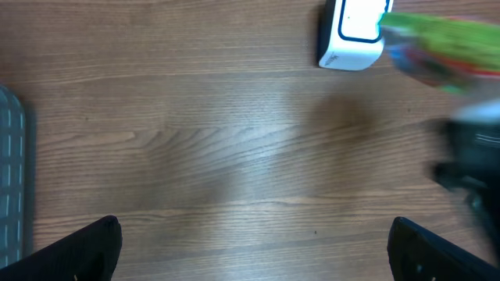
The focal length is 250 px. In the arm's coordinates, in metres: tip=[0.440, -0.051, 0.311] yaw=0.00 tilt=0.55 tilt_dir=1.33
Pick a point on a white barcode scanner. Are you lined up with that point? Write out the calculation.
White barcode scanner: pixel (349, 38)
Spot straight below the gripper: (221, 177)
Offset right in the picture ≈ 0.185 m
Offset up in the picture ≈ 0.214 m
Picture right, in the arm's axes = (cos(yaw), sin(yaw)) = (cos(0.00), sin(0.00)) = (1.000, 0.000)
Picture up, in the arm's axes = (-sin(yaw), cos(yaw)) = (0.000, 1.000)
Move = offset right · picture right + offset up · picture up = 0.185 · (1.000, 0.000) + 0.214 · (0.000, 1.000) = (0.185, 0.214) m
New position = tip + move = (0.440, -0.051) + (0.185, 0.214) = (0.625, 0.163) m
Distance to move = √(0.185² + 0.214²) = 0.283 m
Lined up (within 0.02 m)? 0.283 ≥ 0.02, so no
